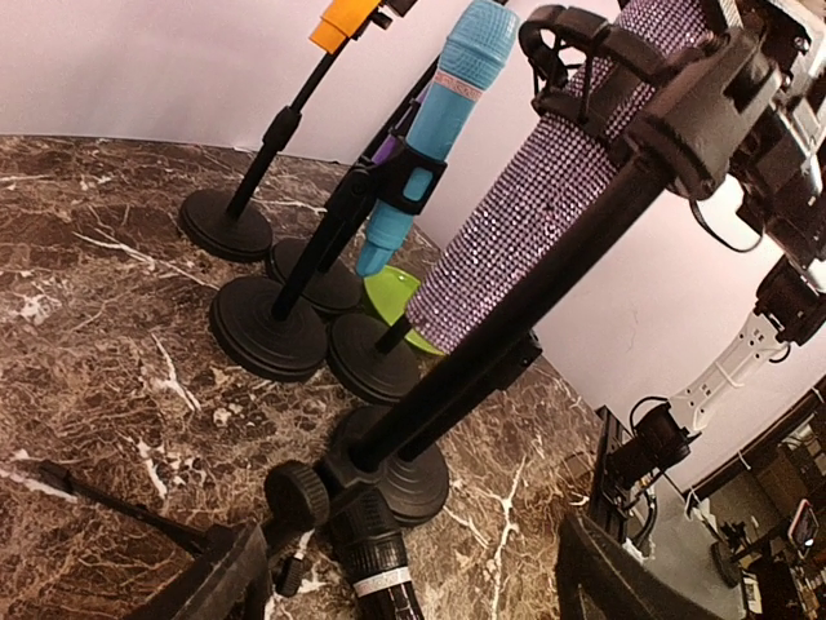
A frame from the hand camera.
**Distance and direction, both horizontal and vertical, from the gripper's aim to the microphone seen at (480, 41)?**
4.7 cm right, 14.6 cm up

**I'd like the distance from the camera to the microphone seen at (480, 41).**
Roughly 24.9 cm

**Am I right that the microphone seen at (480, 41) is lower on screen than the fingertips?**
No

